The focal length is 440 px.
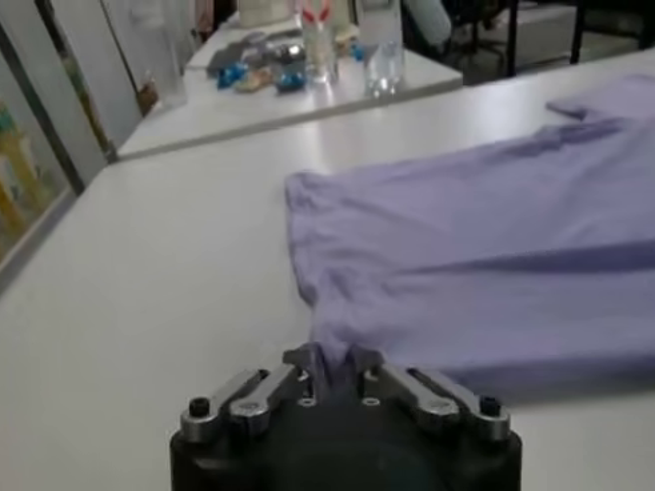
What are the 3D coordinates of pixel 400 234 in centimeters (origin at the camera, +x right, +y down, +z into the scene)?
(6.0, -0.9, 36.9)

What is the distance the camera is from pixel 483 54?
3582 mm

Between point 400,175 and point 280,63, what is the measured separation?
674mm

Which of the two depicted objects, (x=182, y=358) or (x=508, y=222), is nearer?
(x=182, y=358)

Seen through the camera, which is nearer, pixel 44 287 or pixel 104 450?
pixel 104 450

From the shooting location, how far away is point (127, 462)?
0.784ft

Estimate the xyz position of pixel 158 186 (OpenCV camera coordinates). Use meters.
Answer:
(-0.224, -0.078, 0.566)

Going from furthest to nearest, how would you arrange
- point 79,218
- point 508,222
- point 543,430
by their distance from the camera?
point 79,218, point 508,222, point 543,430

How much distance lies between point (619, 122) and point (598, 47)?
3.398 m

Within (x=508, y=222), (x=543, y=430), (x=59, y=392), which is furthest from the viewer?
(x=508, y=222)

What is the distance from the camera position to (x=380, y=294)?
0.307 meters

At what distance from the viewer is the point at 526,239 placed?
33.2 centimetres

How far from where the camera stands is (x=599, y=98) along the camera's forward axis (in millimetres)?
544

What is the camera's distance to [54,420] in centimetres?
27.1

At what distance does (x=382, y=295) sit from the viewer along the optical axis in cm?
30.6

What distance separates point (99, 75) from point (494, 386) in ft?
8.583

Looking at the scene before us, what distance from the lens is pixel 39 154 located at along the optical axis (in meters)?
0.722

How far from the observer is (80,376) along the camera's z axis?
301 millimetres

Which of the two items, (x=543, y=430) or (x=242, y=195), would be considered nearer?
(x=543, y=430)

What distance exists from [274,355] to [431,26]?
2103 millimetres

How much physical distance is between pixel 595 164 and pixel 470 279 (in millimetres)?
191

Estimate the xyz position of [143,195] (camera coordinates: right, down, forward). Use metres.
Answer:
(-0.236, -0.064, 0.549)

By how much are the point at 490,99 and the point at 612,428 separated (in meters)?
0.500
